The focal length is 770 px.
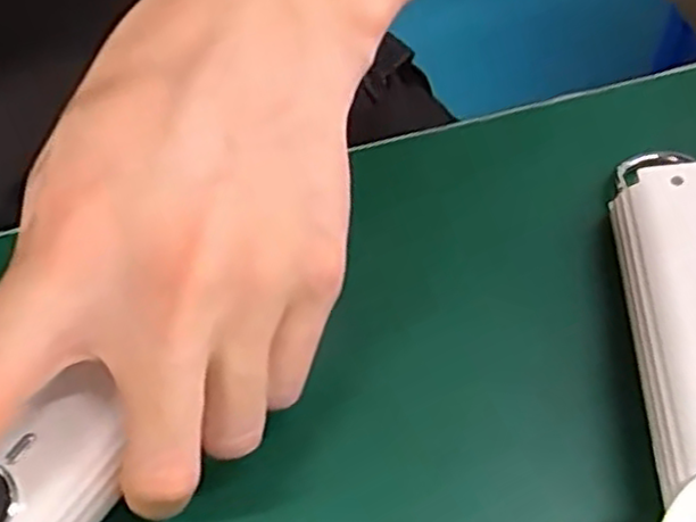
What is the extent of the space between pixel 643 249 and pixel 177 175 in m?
0.134

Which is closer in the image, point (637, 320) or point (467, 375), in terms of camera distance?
point (637, 320)

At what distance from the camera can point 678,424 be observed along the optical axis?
0.189m

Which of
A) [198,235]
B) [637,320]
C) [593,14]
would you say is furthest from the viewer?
[593,14]

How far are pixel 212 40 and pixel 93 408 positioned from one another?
97mm

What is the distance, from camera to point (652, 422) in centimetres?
20.3

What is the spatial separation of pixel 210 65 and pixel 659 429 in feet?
0.489

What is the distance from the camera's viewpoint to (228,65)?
20.1 centimetres

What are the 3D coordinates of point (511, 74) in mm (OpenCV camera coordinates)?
(318, -358, 1500)

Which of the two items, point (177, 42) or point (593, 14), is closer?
point (177, 42)

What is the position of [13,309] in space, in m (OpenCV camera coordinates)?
(-0.070, 0.011, 0.178)

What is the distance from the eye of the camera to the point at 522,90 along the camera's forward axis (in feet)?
4.825

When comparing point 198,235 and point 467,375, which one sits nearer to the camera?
point 198,235

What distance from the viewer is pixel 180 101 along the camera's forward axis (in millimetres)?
196

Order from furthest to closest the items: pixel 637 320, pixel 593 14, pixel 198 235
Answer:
pixel 593 14 > pixel 637 320 > pixel 198 235

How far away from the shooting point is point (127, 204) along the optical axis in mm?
188

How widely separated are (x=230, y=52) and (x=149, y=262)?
5.5 cm

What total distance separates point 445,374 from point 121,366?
19.1 centimetres

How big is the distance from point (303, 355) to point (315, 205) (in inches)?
1.60

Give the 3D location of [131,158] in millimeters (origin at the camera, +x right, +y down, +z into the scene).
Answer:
(-48, -23, 191)

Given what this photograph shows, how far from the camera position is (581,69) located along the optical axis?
134.0 centimetres

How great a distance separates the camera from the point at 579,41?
134.3 cm

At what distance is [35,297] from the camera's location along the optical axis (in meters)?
0.180
